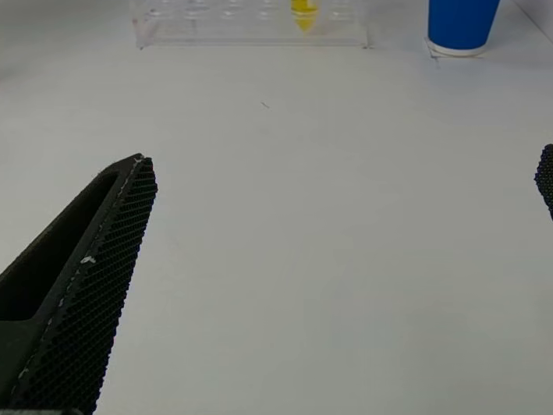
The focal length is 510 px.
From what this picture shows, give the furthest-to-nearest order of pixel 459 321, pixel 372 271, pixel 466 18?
pixel 466 18
pixel 372 271
pixel 459 321

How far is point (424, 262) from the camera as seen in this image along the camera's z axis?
0.287 meters

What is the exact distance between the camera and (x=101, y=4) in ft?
2.060

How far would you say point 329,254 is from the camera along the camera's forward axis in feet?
0.968

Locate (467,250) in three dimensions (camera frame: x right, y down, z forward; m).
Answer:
(0.112, 0.025, 0.292)

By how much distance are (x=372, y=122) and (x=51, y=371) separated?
0.354m

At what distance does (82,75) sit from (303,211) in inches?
11.13

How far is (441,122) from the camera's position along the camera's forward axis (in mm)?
398

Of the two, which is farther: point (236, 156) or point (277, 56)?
point (277, 56)

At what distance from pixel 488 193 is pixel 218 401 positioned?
8.51 inches

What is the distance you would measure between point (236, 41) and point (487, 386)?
16.30 inches

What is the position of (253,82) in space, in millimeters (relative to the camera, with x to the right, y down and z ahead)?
(-20, -114, 458)

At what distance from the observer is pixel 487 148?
1.211ft

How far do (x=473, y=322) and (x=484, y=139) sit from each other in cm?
17.6

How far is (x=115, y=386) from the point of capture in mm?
239

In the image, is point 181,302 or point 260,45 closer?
point 181,302

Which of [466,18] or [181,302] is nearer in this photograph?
[181,302]

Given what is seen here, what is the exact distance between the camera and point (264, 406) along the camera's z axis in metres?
0.228

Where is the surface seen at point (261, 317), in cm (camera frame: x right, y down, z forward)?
(-0.7, 5.6, 26.5)

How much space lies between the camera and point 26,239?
0.315 m

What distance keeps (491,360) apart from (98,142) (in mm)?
308

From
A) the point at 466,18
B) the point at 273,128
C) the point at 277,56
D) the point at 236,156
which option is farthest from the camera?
the point at 277,56

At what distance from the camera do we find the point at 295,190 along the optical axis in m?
0.340
